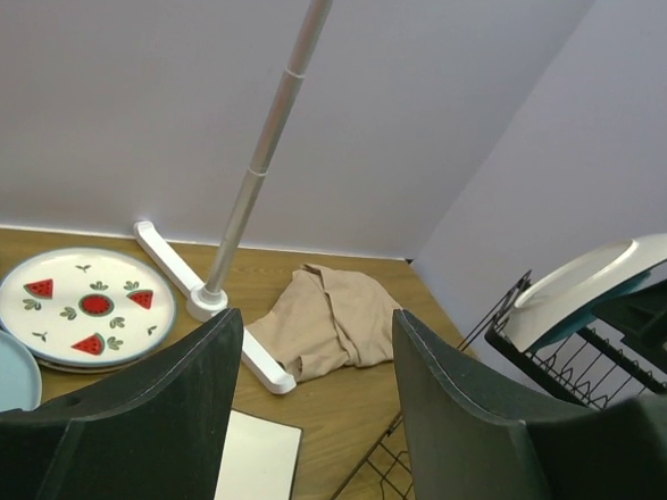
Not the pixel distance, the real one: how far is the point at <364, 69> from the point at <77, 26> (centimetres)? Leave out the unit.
40.1
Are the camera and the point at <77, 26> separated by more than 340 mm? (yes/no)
yes
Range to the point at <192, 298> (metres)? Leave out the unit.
0.652
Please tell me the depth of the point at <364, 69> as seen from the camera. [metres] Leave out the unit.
0.721
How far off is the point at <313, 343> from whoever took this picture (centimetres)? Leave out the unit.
69.8
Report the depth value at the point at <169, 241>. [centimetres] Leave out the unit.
77.4
